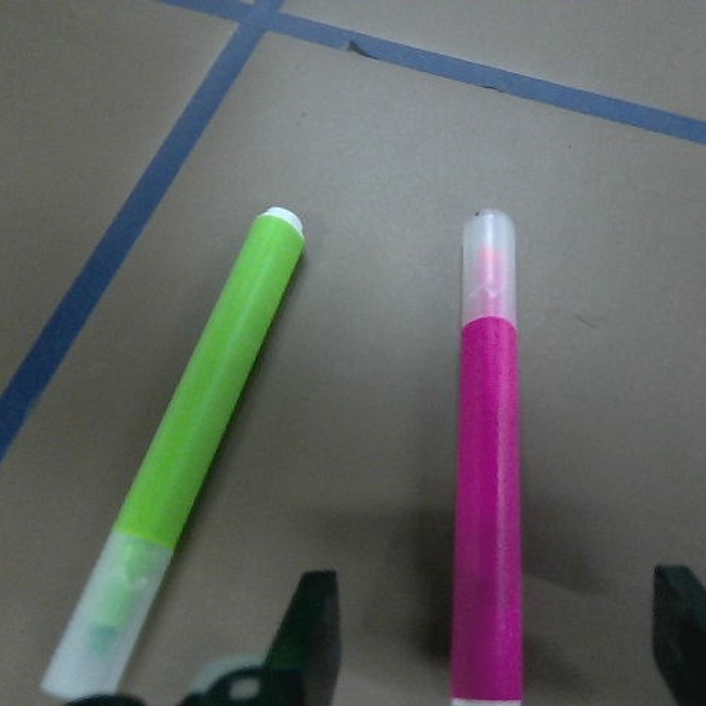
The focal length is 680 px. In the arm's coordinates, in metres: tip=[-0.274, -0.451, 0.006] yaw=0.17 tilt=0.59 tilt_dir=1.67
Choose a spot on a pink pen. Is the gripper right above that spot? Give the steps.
Pink pen: at (487, 555)
Going straight down, the gripper lands at: (493, 599)
Error right in the image ~ -0.002 m
Error up in the image ~ 0.008 m
Image right, in the arm's axes = (cos(yaw), sin(yaw)) = (cos(0.17), sin(0.17)) = (0.986, 0.169)
Image up, in the arm's axes = (-sin(yaw), cos(yaw)) = (-0.169, 0.986)
Move = error right * image right + error up * image up = -0.002 * (0.986, 0.169) + 0.008 * (-0.169, 0.986) = (-0.003, 0.008) m
Goal = tip + move = (-0.274, -0.451) + (-0.003, 0.008) = (-0.277, -0.443) m
Distance to move = sqrt((-0.003)**2 + 0.008**2) = 0.009 m
Lined up (within 0.02 m)? 0.009 < 0.02, so yes
